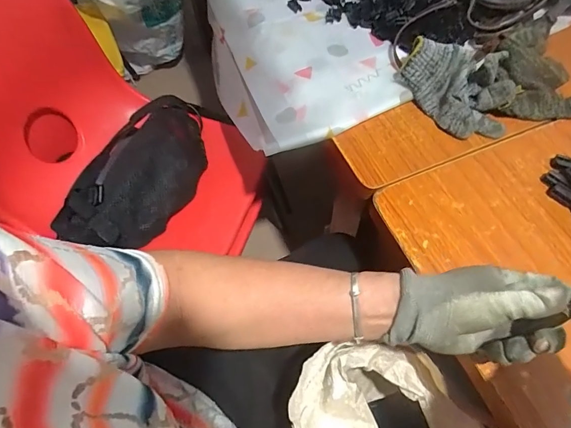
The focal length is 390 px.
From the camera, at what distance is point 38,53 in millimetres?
565

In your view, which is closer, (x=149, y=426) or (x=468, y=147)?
(x=149, y=426)

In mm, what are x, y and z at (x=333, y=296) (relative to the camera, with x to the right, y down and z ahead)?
(42, 71, 335)

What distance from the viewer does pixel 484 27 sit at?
575 millimetres

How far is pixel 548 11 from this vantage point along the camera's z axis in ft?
1.822

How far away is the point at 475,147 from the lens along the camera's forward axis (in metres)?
0.489

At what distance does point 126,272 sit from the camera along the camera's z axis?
28.7 cm

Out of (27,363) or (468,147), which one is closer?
(27,363)

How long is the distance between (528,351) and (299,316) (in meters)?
0.192

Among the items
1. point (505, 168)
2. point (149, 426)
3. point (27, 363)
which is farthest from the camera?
point (505, 168)

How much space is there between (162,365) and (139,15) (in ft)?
3.060

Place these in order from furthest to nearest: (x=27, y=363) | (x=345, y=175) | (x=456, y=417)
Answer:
(x=345, y=175) > (x=456, y=417) > (x=27, y=363)

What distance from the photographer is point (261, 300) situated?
33.6 cm

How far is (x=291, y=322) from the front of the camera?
13.41 inches

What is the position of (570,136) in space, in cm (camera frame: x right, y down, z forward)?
(37.6, -10.3, 49.4)

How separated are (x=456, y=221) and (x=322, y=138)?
0.192 meters

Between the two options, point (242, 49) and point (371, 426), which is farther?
point (242, 49)

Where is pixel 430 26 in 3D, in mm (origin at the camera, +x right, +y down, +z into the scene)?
(219, -283, 568)

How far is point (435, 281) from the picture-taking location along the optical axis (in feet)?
1.060

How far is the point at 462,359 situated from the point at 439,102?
321 millimetres

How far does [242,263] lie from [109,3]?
905 millimetres

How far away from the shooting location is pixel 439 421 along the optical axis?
1.410 feet

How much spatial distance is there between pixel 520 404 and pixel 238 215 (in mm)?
483
